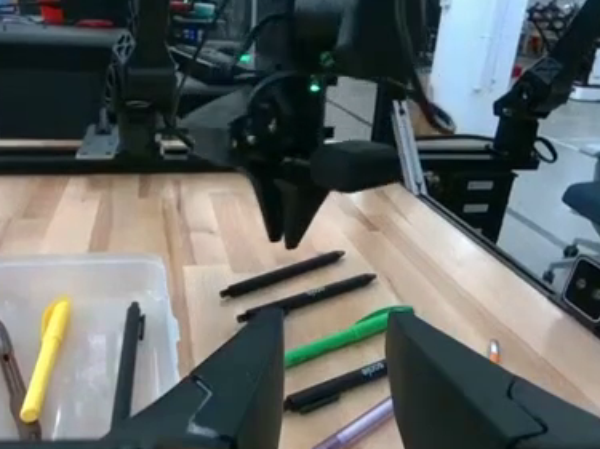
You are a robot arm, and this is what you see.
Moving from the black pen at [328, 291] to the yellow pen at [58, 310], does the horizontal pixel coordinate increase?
no

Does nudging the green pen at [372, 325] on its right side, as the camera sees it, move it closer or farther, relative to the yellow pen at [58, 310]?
closer

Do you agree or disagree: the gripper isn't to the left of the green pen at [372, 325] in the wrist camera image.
disagree

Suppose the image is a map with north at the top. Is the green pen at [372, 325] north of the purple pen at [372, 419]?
yes

